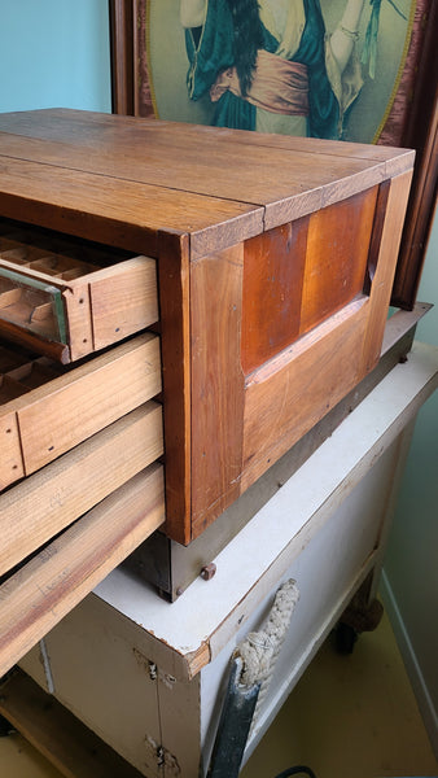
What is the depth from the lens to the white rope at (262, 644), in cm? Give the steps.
Edge pixels: (298, 590), (252, 726)
Actual size parallel to the image plane ≈ 21.2 cm
Apparent size = √((298 − 252)² + (726 − 590)²) = 144 px
Focal length ≈ 600 px
Depth = focal length × actual size / apparent size = 600 × 21.2 / 144 = 88.3 cm
